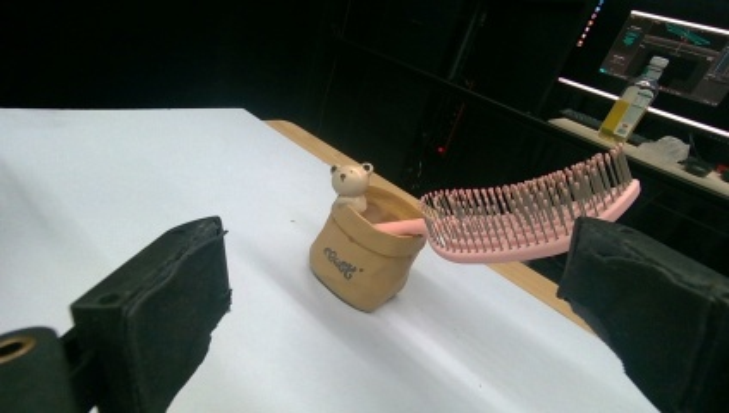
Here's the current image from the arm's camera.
Measured from the camera, the lit monitor near (674, 42) is 1.202 m away.
The range from the camera to the pot near (367, 258) is 0.276 m.
distance from the pot near (367, 258) to the lit monitor near (674, 42) is roughly 1.480 m
Measured from the camera, the bottle near (631, 98) is 1.063 m away.
In this photo, of point (107, 133) and point (308, 326), the more distant one is point (107, 133).
Seen from the camera, of point (394, 155) and point (673, 102) the further one is point (394, 155).
